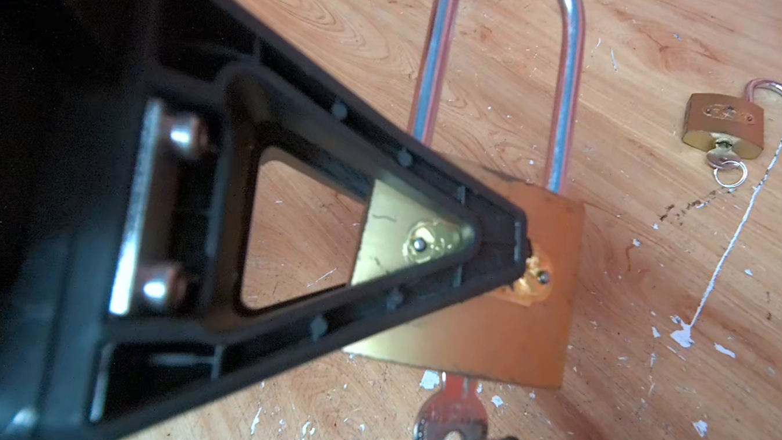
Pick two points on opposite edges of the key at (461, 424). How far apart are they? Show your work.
True size: about 1.9 cm
Edge pixels: (416, 423), (489, 425)
Size in pixels = sqrt((489 - 416)^2 + (425 - 423)^2) = 73 px
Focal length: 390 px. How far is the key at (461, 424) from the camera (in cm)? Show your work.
Distance from the camera = focal length * true size / size in pixels = 390 * 1.9 / 73 = 10.2 cm
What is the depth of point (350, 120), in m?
0.076
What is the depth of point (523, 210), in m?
0.097
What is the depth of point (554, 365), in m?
0.096
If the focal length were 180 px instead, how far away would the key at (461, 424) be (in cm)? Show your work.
Distance from the camera = focal length * true size / size in pixels = 180 * 1.9 / 73 = 4.7 cm
